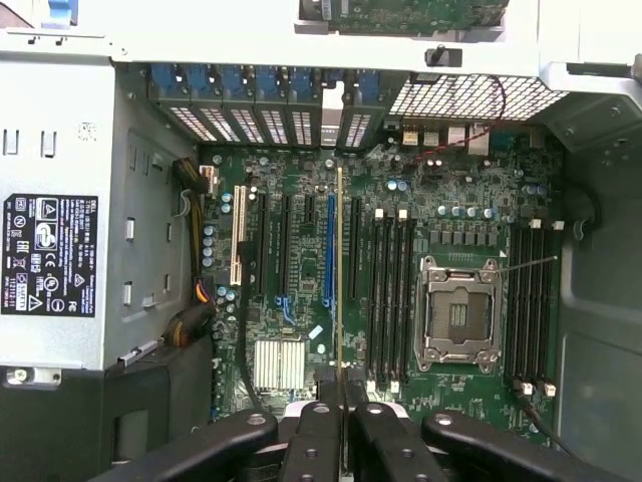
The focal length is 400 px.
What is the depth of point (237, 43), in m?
0.202
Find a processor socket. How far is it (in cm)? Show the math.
Location: (457, 313)
Endpoints: (456, 363), (459, 268)
Apparent size = sqrt((459 - 456)**2 + (363 - 268)**2) = 95 px
True size ~ 8.3 cm
Depth = focal length * true size / apparent size = 400 * 8.3 / 95 = 34.9 cm
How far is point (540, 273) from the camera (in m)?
0.352
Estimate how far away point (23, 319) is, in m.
0.207
